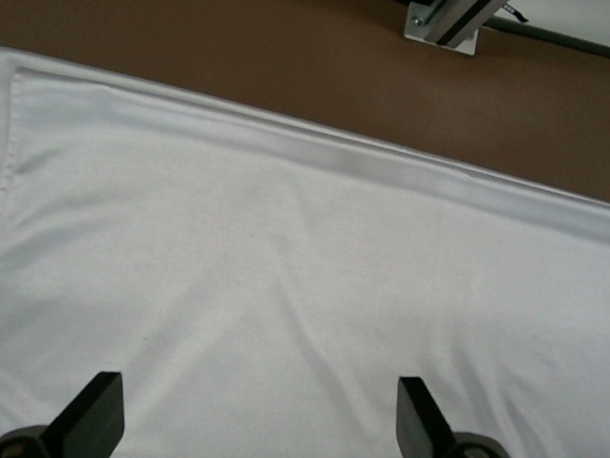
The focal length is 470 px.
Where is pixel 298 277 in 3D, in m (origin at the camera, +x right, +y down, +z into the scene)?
(-0.007, 0.048, 0.467)

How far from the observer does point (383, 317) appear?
47.8 cm

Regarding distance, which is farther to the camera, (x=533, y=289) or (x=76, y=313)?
(x=533, y=289)

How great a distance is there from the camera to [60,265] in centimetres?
43.4

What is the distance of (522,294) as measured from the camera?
501 mm

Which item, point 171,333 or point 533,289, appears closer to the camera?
point 171,333

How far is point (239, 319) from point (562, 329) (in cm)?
34.3

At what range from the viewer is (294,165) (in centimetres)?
47.2

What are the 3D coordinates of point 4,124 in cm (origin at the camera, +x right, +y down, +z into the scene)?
(-28.7, -10.0, 43.2)

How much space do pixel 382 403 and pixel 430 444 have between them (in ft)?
1.246

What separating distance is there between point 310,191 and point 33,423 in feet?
1.115

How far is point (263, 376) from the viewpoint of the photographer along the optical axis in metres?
0.457

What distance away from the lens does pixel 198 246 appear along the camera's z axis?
0.455m

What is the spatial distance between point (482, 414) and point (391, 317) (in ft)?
0.457

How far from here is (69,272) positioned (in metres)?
0.435

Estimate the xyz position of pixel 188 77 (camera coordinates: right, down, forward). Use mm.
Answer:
(-117, -152, 464)

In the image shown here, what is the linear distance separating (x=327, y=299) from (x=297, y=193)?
11.1 cm

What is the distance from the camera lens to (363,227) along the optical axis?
18.88 inches

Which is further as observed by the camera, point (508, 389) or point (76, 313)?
point (508, 389)

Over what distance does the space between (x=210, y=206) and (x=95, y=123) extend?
0.449 feet

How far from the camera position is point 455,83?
1.653 feet
